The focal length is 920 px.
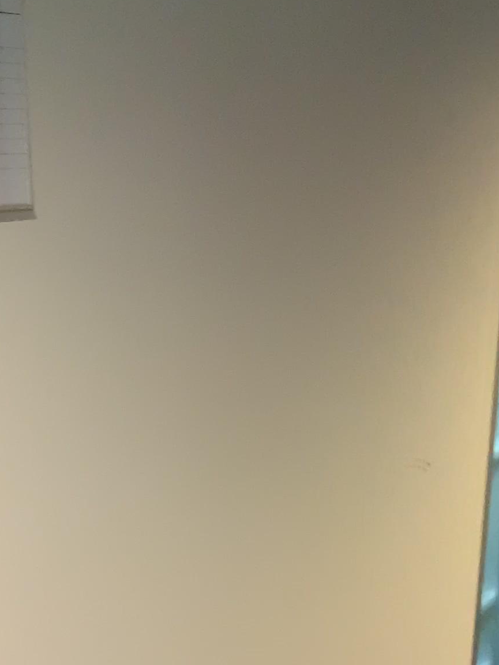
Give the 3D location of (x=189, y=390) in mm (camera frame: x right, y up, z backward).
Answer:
(-66, -64, -1005)

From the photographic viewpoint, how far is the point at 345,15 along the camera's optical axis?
1109 millimetres

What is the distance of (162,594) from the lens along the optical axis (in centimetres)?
102

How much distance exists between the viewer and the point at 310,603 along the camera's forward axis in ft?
4.13

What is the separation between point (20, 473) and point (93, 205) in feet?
0.84

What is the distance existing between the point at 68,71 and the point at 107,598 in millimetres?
526

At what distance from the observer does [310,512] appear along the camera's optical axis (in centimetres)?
122

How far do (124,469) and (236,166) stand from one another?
345 millimetres

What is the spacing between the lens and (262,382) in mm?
1100

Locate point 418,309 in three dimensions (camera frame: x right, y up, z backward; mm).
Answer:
(251, 35, -1373)

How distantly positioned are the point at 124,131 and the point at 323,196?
0.34 metres

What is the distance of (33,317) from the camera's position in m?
0.82

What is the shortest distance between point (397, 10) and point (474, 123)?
0.26m

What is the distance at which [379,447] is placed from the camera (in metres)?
1.33

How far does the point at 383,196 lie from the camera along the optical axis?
4.07 feet

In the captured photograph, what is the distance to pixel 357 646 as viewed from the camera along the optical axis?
1381mm

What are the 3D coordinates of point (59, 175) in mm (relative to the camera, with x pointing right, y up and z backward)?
(-169, 140, -821)
